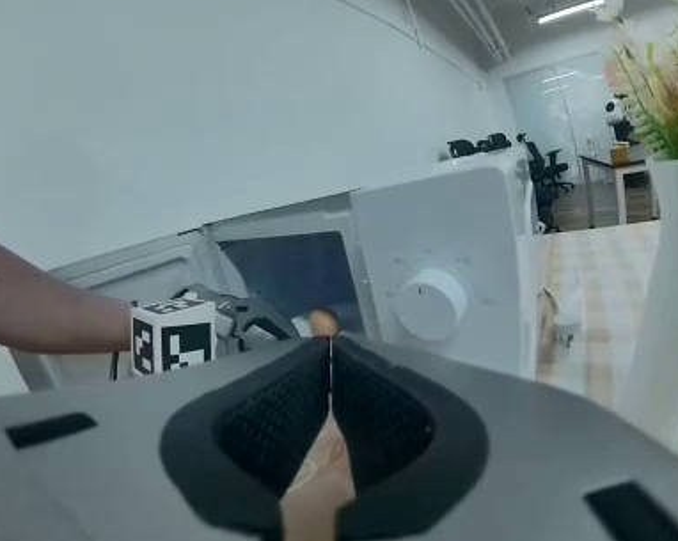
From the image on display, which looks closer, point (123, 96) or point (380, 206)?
point (380, 206)

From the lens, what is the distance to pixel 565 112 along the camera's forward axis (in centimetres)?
327.2

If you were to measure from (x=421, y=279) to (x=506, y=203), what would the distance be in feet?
0.195

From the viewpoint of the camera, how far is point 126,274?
33.4cm

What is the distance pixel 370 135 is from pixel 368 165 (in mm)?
180

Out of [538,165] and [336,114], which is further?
[538,165]

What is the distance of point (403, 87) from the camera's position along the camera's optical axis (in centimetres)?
155.5

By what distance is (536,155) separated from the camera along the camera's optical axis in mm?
3834

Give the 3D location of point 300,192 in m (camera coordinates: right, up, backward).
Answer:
(-0.149, 0.301, -1.002)

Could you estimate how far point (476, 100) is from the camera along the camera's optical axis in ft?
9.749

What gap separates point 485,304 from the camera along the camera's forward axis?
0.459 ft

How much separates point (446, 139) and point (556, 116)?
136.81 inches

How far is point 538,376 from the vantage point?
0.900 feet

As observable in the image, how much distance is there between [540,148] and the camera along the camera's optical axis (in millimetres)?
3923

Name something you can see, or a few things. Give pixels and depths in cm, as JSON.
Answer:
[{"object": "control knob", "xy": [433, 307], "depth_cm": 14.6}]

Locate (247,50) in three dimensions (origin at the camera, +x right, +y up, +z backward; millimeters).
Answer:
(-348, 809, -754)

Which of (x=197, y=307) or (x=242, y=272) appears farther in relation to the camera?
(x=242, y=272)

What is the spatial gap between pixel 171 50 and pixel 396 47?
164.9 cm
